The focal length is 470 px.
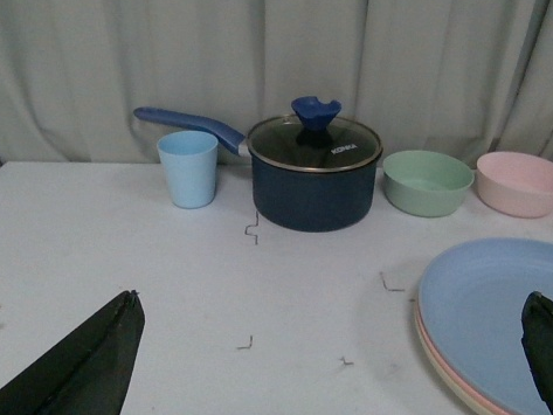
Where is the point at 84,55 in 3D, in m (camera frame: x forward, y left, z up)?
(0.593, 0.246, 0.195)

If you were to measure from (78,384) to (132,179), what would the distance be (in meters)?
0.631

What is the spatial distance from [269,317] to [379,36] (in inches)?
14.51

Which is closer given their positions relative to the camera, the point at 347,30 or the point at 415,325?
the point at 415,325

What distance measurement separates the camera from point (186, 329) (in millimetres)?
440

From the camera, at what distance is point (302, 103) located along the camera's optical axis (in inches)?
22.08

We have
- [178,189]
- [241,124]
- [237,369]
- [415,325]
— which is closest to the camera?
[237,369]

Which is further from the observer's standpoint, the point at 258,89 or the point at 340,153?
the point at 258,89

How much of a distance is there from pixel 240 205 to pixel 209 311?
19.6cm

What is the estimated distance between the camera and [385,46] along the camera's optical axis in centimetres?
58.5

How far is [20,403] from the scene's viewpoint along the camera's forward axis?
68 mm

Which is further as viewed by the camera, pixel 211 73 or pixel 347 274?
pixel 211 73

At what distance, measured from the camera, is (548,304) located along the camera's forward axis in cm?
9.3

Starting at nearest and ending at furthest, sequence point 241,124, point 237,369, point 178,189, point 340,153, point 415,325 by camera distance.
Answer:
point 237,369 → point 415,325 → point 340,153 → point 178,189 → point 241,124

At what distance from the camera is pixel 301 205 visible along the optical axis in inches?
21.59

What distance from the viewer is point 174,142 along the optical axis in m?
0.613

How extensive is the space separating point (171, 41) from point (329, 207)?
11.39 inches

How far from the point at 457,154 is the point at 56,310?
569mm

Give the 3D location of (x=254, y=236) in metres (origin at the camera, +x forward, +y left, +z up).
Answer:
(0.564, 0.027, -0.035)

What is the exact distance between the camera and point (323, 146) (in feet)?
1.838

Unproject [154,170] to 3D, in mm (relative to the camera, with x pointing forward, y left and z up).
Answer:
(703, 183, 57)

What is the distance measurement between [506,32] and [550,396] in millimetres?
596

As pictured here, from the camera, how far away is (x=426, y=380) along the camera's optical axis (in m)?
0.390
